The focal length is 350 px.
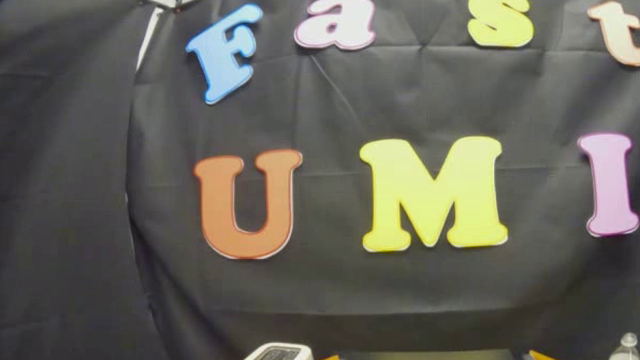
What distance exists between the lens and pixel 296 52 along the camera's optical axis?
0.956 meters

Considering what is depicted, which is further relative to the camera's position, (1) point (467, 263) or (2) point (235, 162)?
(2) point (235, 162)

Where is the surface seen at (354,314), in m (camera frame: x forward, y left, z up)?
(0.768, -0.068, -0.363)

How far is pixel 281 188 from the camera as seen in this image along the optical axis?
2.885 feet

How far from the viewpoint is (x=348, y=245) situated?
81.1cm

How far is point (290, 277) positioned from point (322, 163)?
0.330 m

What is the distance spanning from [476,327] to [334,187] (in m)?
0.522

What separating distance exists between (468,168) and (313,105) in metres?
0.443

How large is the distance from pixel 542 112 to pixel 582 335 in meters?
0.704

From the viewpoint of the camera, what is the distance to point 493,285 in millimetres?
696

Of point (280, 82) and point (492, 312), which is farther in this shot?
point (280, 82)

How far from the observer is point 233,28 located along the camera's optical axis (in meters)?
1.044

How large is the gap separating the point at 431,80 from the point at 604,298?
814 millimetres

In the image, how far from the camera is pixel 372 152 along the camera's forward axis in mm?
849

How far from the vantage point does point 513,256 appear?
698 millimetres

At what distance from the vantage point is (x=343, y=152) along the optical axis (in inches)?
34.06

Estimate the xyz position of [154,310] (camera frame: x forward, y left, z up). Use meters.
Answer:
(0.913, 0.557, -0.411)

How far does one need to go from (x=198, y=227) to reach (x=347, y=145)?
48.2 cm

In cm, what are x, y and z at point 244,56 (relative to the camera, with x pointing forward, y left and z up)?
(100.1, 26.5, 43.6)

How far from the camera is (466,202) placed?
763 mm
